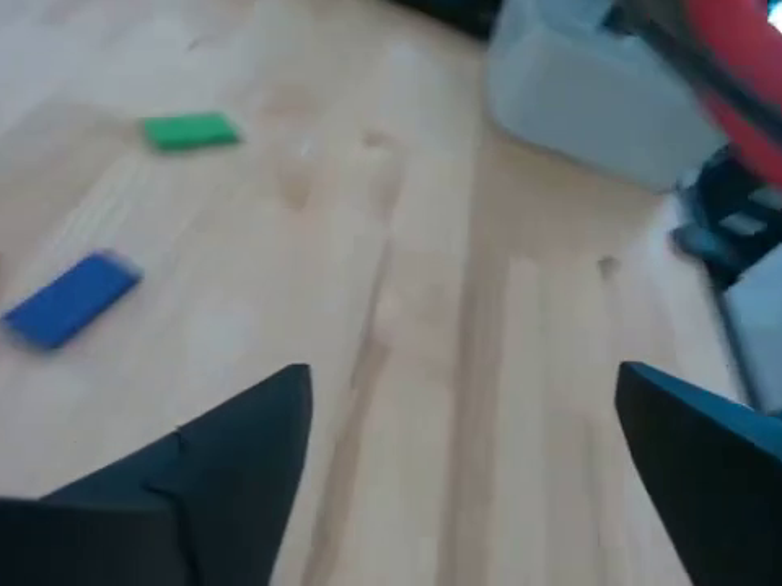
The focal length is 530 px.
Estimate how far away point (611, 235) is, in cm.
37.3
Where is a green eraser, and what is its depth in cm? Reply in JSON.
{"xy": [178, 132], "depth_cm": 27.9}
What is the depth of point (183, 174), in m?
0.269
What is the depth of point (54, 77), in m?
0.280
